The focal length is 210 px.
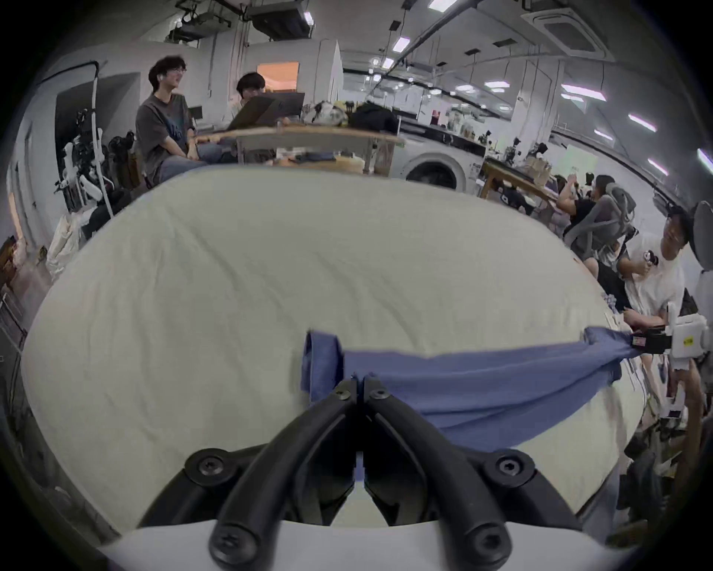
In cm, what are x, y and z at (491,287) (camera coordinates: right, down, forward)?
(25.8, 0.2, 35.4)

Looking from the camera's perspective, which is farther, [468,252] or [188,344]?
[468,252]

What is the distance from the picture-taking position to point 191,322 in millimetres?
207

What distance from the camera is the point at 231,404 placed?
15.7cm

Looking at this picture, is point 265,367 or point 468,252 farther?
point 468,252

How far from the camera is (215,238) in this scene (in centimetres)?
32.8

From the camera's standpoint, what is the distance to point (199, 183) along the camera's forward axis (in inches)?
21.86

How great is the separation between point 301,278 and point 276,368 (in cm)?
13.6

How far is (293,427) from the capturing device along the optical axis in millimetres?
66

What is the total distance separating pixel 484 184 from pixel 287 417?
1.59 metres

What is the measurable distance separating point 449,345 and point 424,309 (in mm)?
62

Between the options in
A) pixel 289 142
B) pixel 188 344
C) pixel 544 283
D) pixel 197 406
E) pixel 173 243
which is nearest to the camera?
pixel 197 406

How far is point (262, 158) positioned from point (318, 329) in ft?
5.36

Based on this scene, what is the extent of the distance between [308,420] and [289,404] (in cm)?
12.4

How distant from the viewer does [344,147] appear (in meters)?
1.00

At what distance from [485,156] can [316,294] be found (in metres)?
1.40

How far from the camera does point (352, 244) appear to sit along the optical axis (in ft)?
1.24

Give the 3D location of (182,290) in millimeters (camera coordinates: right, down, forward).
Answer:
(-250, 6, 236)

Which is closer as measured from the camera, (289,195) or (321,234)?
(321,234)

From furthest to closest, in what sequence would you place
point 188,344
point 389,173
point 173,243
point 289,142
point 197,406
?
1. point 389,173
2. point 289,142
3. point 173,243
4. point 188,344
5. point 197,406

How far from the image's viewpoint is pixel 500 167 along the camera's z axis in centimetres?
105.2

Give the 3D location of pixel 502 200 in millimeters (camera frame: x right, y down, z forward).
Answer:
(2941, -1734, 3376)

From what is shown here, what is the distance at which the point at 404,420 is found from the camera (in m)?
0.07
